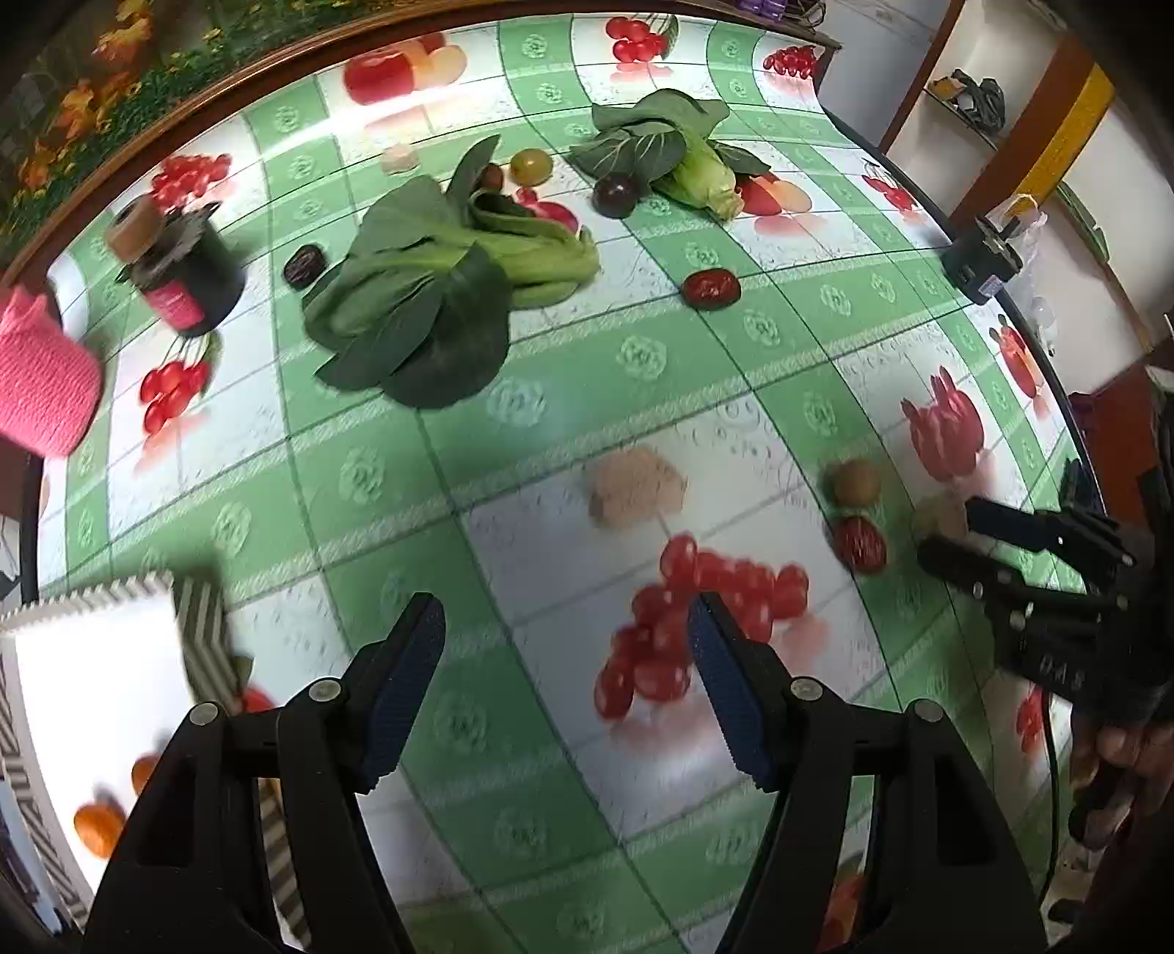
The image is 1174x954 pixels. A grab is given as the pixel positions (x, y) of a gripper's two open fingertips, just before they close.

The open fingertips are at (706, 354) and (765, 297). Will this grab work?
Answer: No

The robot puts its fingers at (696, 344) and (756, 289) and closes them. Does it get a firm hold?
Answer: No

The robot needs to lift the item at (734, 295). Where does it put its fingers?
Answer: [[697, 263], [722, 341]]

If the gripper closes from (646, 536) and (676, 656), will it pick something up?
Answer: No

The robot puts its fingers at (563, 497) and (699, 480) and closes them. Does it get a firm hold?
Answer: Yes

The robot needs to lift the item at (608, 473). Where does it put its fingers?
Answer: [[616, 438], [650, 549]]

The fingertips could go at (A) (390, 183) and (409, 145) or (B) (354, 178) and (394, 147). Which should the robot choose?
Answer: A

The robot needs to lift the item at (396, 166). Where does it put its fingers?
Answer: [[382, 180], [417, 148]]

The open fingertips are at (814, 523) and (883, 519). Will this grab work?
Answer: Yes

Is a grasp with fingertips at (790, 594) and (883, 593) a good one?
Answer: No

